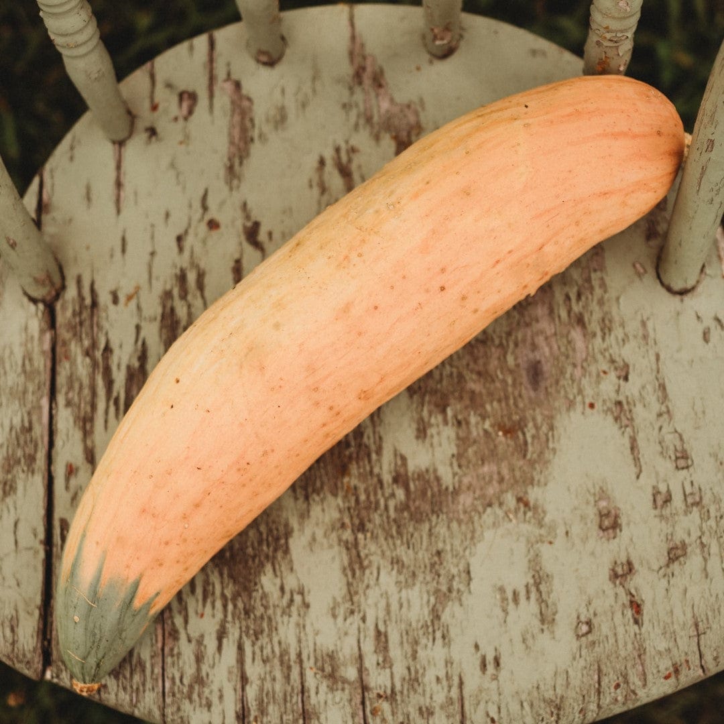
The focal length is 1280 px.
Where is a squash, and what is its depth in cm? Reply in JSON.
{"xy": [346, 332], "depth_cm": 67.2}
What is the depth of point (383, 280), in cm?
67.1
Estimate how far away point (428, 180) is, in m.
0.68
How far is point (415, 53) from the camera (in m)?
0.81
